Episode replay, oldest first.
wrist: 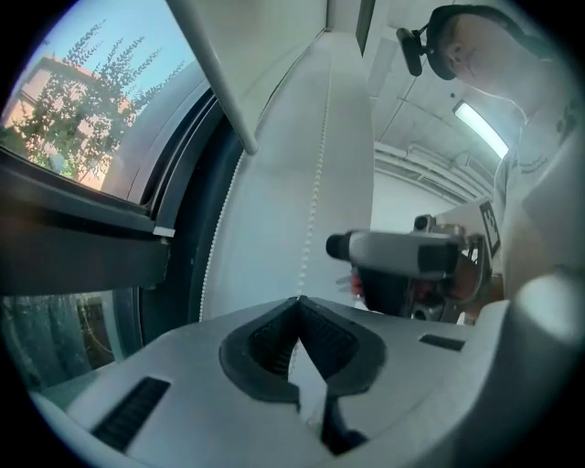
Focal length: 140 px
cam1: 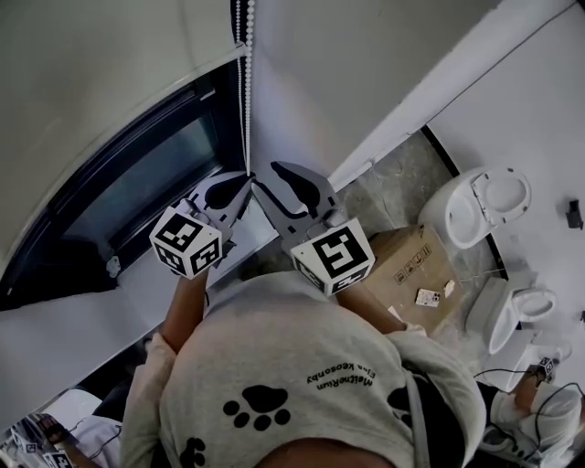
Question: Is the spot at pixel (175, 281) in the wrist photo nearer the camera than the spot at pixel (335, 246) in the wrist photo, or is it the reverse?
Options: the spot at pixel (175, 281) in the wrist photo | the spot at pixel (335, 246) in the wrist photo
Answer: the spot at pixel (335, 246) in the wrist photo

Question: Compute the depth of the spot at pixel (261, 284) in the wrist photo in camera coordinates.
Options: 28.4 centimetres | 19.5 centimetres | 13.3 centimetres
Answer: 19.5 centimetres

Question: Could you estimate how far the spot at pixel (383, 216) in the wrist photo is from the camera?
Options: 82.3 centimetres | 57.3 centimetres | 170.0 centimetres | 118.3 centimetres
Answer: 170.0 centimetres

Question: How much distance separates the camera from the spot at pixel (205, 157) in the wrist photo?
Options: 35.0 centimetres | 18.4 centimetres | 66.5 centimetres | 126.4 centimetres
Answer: 18.4 centimetres

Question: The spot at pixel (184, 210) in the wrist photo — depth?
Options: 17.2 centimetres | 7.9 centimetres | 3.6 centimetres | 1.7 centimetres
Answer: 17.2 centimetres

